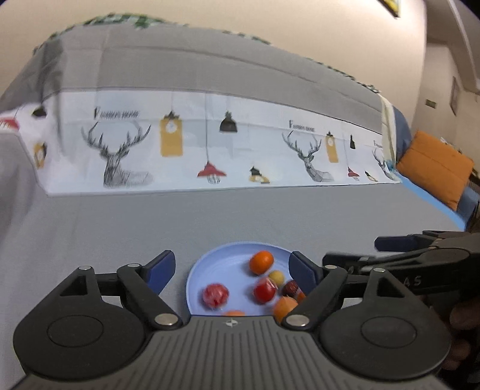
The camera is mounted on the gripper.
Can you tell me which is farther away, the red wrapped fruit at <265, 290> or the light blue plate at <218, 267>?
the light blue plate

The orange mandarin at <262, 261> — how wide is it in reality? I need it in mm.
approximately 39 mm

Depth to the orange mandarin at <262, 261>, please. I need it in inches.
approximately 12.2 in

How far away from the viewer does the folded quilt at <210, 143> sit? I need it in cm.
approximately 61.7 cm

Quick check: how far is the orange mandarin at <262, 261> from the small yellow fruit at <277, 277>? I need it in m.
approximately 0.031 m

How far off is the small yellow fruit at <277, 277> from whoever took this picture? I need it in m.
approximately 0.296 m

